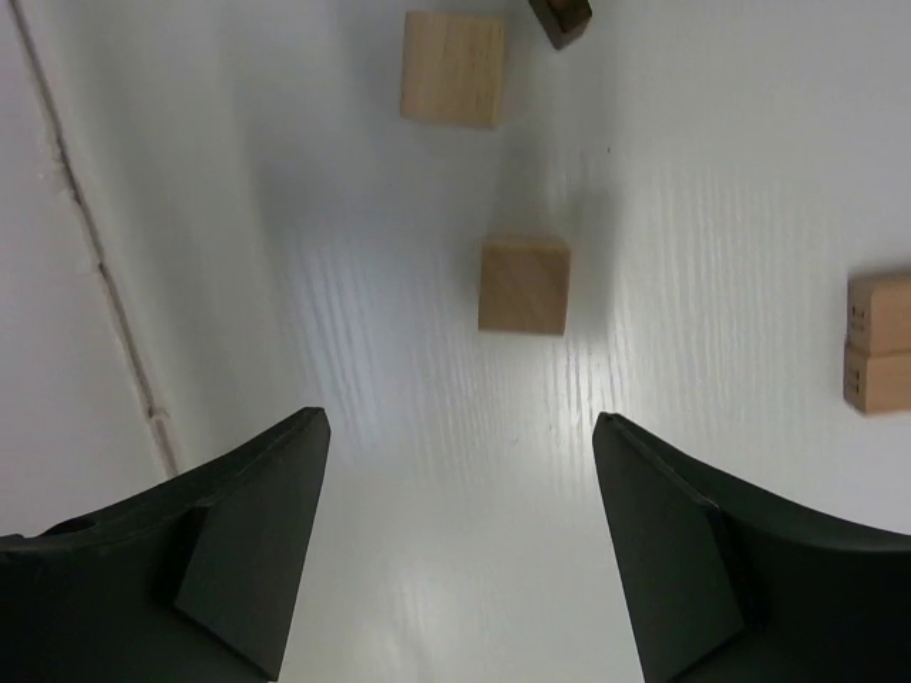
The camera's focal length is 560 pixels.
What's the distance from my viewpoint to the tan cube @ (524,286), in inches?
approx. 7 in
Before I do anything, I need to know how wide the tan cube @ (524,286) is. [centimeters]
approx. 3 cm
